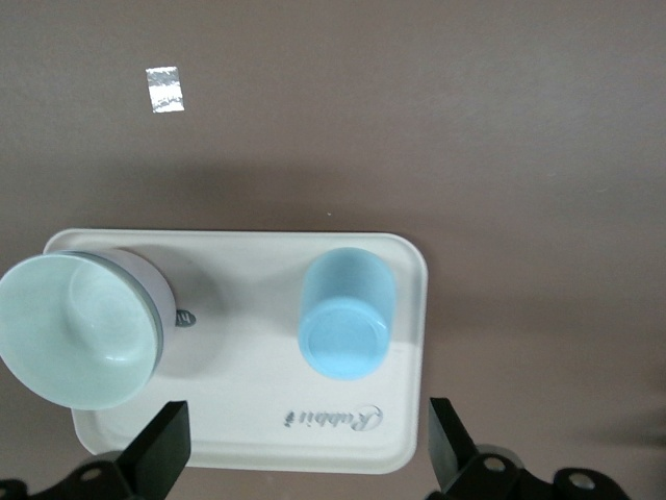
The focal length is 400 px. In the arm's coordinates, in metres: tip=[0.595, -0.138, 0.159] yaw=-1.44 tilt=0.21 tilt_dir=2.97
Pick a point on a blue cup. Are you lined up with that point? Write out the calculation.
Blue cup: at (347, 323)
Spot straight below the gripper: (327, 321)
Error right in the image ≈ 0.012 m
Error up in the image ≈ -0.002 m
Image right, in the arm's axes = (cos(yaw), sin(yaw)) = (cos(-1.44), sin(-1.44)) = (0.130, -0.991)
Image up, in the arm's axes = (-sin(yaw), cos(yaw)) = (0.991, 0.130)
Move = error right * image right + error up * image up = 0.012 * (0.130, -0.991) + (-0.002) * (0.991, 0.130) = (0.000, -0.012) m
Goal = tip + move = (0.595, -0.138) + (0.000, -0.012) = (0.595, -0.150) m
Length of the move = sqrt(0.000^2 + (-0.012)^2) = 0.012 m
Lined up (within 0.02 m)? 0.012 < 0.02, so yes
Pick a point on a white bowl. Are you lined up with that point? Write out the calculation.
White bowl: at (78, 328)
Spot straight below the gripper: (327, 321)
Error right in the image ≈ -0.201 m
Error up in the image ≈ -0.034 m
Image right, in the arm's axes = (cos(yaw), sin(yaw)) = (cos(-1.44), sin(-1.44)) = (0.130, -0.991)
Image up, in the arm's axes = (-sin(yaw), cos(yaw)) = (0.991, 0.130)
Move = error right * image right + error up * image up = -0.201 * (0.130, -0.991) + (-0.034) * (0.991, 0.130) = (-0.060, 0.195) m
Goal = tip + move = (0.595, -0.138) + (-0.060, 0.195) = (0.535, 0.057) m
Length of the move = sqrt((-0.060)^2 + 0.195^2) = 0.204 m
Lined up (within 0.02 m)? 0.204 >= 0.02, so no
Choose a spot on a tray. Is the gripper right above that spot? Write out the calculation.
Tray: at (240, 401)
Spot straight below the gripper: (327, 321)
Error right in the image ≈ -0.087 m
Error up in the image ≈ -0.119 m
Image right, in the arm's axes = (cos(yaw), sin(yaw)) = (cos(-1.44), sin(-1.44)) = (0.130, -0.991)
Image up, in the arm's axes = (-sin(yaw), cos(yaw)) = (0.991, 0.130)
Move = error right * image right + error up * image up = -0.087 * (0.130, -0.991) + (-0.119) * (0.991, 0.130) = (-0.129, 0.071) m
Goal = tip + move = (0.595, -0.138) + (-0.129, 0.071) = (0.466, -0.067) m
Length of the move = sqrt((-0.129)^2 + 0.071^2) = 0.147 m
Lined up (within 0.02 m)? 0.147 >= 0.02, so no
